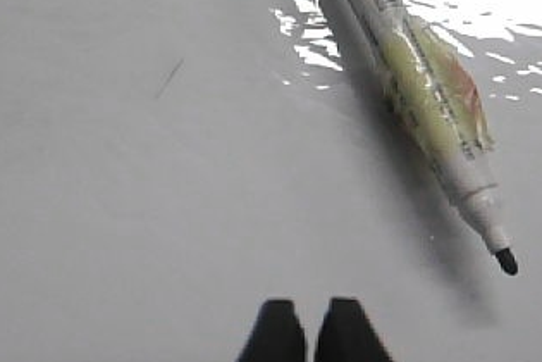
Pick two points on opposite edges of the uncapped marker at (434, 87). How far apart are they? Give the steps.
True span ≈ 2.8 cm
Endpoints: (396, 111), (466, 69)
Span in pixels = √((466 − 396)² + (111 − 69)²) = 82 px
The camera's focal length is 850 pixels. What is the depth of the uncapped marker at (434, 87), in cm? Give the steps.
Depth = focal length × true span / span in pixels = 850 × 2.8 / 82 = 29.0 cm
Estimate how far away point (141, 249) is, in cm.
26.9
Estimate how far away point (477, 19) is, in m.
0.30
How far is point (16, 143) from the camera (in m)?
0.28
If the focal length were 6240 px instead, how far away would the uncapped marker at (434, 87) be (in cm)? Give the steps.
Depth = focal length × true span / span in pixels = 6240 × 2.8 / 82 = 213.1 cm
